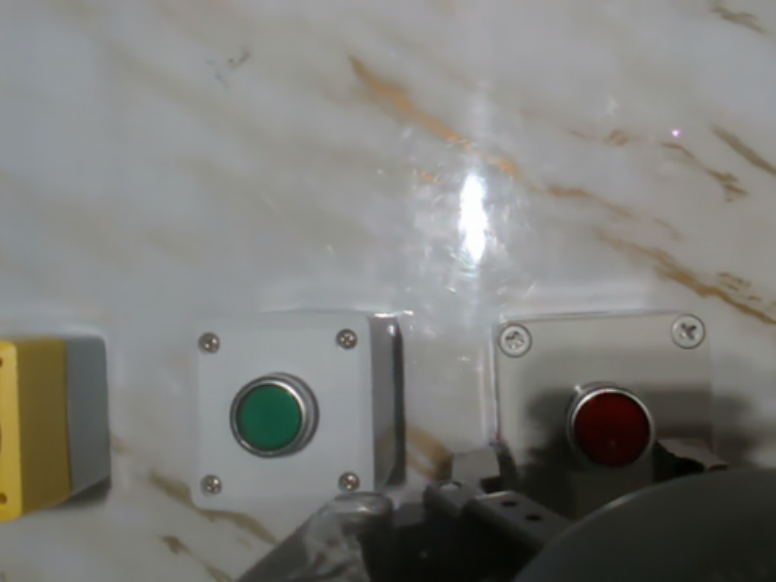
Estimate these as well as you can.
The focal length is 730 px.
If a laser dot intended for the green button at <267, 406> fell on the red button at <608, 417>, would the dot be off to the left or right of where it should be? Answer: Right
Tracing a straight line with your finger from the green button at <267, 406> toward the red button at <608, 417>, do you move left or right? Answer: Right
